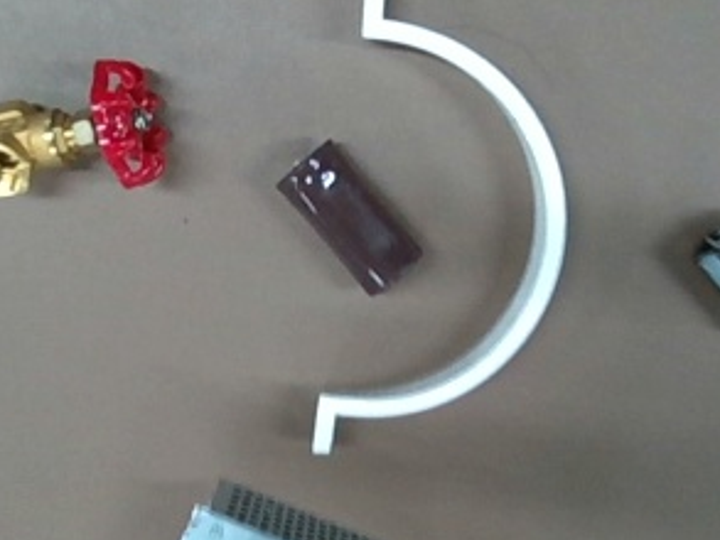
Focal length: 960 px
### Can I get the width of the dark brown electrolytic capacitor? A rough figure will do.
Roughly 28 millimetres

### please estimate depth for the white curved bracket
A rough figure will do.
Roughly 394 millimetres

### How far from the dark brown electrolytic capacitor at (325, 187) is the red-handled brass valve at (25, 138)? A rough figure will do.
Roughly 121 millimetres

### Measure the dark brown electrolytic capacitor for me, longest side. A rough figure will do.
Roughly 60 millimetres

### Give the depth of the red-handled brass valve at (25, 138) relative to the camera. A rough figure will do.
Roughly 378 millimetres

